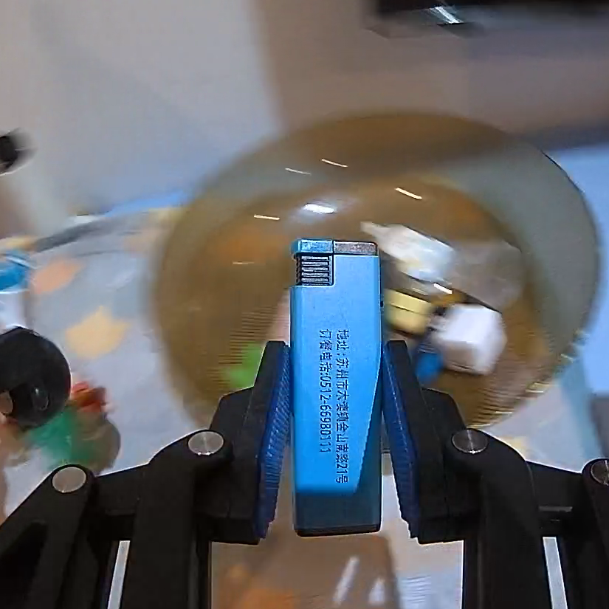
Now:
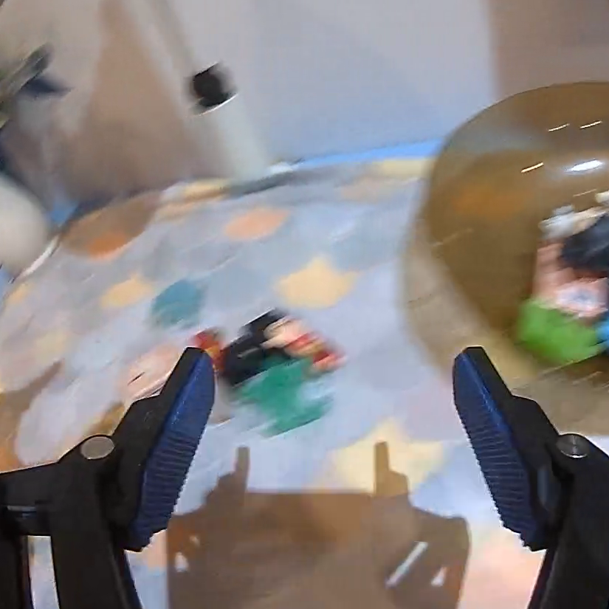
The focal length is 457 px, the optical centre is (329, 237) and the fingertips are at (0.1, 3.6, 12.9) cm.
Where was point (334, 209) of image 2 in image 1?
[117, 258]
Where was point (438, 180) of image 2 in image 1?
[189, 229]
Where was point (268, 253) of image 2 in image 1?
[61, 304]
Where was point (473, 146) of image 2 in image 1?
[232, 191]
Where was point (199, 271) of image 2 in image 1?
[8, 322]
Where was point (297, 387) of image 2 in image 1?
[73, 432]
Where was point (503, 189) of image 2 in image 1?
[266, 229]
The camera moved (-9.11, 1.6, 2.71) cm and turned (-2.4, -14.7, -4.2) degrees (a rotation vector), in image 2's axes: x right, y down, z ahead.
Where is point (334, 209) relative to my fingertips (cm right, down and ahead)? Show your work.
Match in image 1: (117, 258)
Lens distortion: too large to triangulate
Estimated depth ≈ 38.3 cm
Right of the camera = (x − centre x) × depth / focal length = (334 − 329) × 38.3 / 457 = 0.4 cm
Down from the camera = (y − centre y) × depth / focal length = (209 − 237) × 38.3 / 457 = -2.3 cm
From the fingertips = (right, down, depth) − fingertips = (0.4, -2.3, 38.3) − (0.1, 3.6, 12.9) = (0.3, -5.9, 25.4) cm
Between the fingers? no
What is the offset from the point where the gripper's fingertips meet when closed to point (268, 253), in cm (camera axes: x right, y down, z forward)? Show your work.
Match in image 1: (61, 304)
Lens distortion: too large to triangulate
Estimated depth ≈ 36.5 cm
Right of the camera = (x − centre x) × depth / focal length = (268 − 329) × 36.5 / 457 = -4.9 cm
Down from the camera = (y − centre y) × depth / focal length = (253 − 237) × 36.5 / 457 = 1.3 cm
From the fingertips = (right, down, depth) − fingertips = (-4.9, 1.3, 36.5) − (0.1, 3.6, 12.9) = (-5.0, -2.3, 23.6) cm
Between the fingers? no
